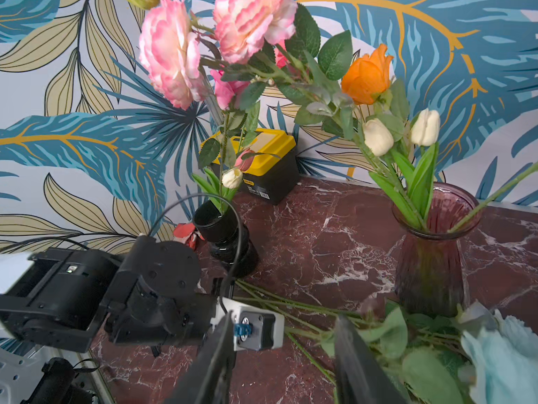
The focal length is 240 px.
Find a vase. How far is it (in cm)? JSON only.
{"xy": [216, 225], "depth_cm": 49.8}
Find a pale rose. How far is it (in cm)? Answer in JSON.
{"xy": [254, 12], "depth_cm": 17.1}
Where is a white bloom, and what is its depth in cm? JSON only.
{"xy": [425, 126], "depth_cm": 29.2}
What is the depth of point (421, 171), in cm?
31.0
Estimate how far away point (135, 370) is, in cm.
50.2
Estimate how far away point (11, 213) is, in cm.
56.2
